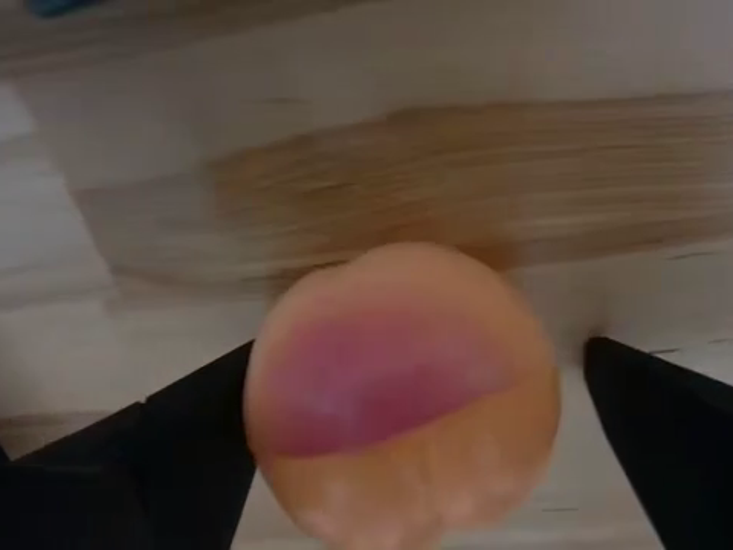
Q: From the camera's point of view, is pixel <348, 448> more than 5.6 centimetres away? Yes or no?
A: yes
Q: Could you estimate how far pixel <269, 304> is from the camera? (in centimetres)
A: 11.1 centimetres
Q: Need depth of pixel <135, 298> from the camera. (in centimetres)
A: 11.4 centimetres
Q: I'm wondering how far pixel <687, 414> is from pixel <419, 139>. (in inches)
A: 2.5 inches
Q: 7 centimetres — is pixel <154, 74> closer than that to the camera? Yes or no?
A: no
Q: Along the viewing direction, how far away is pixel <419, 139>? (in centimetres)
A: 8.9 centimetres
